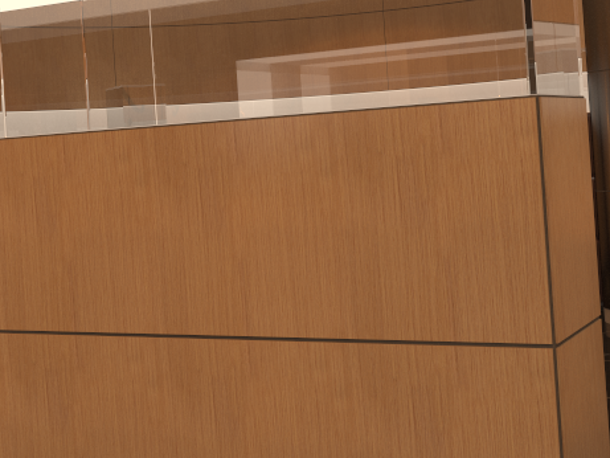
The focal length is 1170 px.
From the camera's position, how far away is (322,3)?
8.64 feet

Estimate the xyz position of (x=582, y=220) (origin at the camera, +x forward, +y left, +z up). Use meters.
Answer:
(2.71, -0.63, 0.02)

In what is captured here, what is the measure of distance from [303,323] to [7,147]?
961 mm

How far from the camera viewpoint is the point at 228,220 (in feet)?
9.14

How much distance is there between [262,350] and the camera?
2.78 m

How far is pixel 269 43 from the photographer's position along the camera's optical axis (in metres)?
2.70

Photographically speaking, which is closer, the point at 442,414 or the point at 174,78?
the point at 442,414

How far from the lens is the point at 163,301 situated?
9.48ft

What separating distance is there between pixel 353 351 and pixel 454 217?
388 mm

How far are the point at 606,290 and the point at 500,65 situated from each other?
6.28m

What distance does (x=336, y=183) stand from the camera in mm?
2653

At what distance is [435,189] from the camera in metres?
2.55

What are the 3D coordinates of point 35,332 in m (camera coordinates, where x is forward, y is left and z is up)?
(3.09, 0.71, -0.27)

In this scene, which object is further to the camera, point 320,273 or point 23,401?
point 23,401

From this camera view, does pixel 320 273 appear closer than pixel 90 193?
Yes

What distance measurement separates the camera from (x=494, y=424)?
2.54 metres

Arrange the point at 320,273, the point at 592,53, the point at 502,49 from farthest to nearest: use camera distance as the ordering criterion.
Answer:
the point at 592,53, the point at 320,273, the point at 502,49

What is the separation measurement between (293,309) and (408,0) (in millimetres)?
750

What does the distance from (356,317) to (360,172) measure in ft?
1.06

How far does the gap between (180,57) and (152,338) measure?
0.70 meters

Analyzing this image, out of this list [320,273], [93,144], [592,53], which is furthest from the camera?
[592,53]

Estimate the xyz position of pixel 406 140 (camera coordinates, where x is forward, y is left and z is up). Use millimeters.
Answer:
(2569, -221, 193)

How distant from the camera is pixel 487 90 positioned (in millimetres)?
2485
